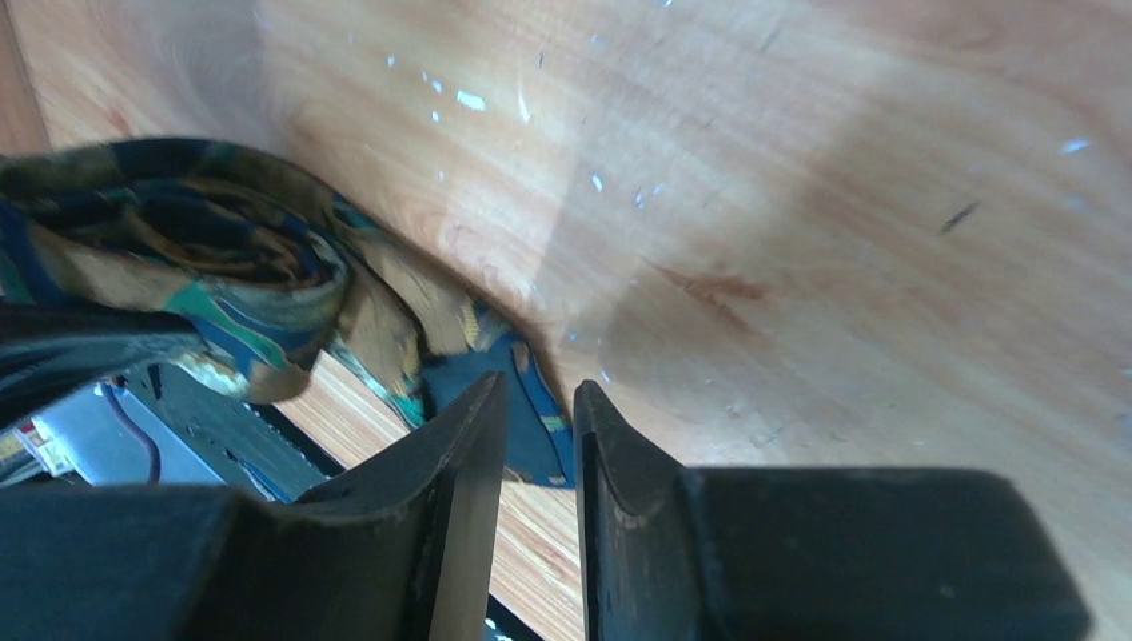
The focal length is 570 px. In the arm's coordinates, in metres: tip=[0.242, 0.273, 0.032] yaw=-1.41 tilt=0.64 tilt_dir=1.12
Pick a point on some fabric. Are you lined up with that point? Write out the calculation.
Fabric: at (182, 226)
Spot straight below the gripper: (571, 354)
Offset right in the image ~ -0.107 m
Offset up in the image ~ 0.032 m
Image right, in the arm's axes = (cos(yaw), sin(yaw)) = (cos(-1.41), sin(-1.41)) = (0.160, -0.987)
Image up, in the arm's axes = (-sin(yaw), cos(yaw)) = (0.987, 0.160)
Move = offset right * image right + offset up * image up = -0.107 * (0.160, -0.987) + 0.032 * (0.987, 0.160) = (0.014, 0.111) m
Goal = tip + move = (0.242, 0.273) + (0.014, 0.111) = (0.256, 0.384) m
Distance to move = sqrt(0.014**2 + 0.111**2) = 0.112 m
Lined up (within 0.02 m)? 0.112 >= 0.02, so no
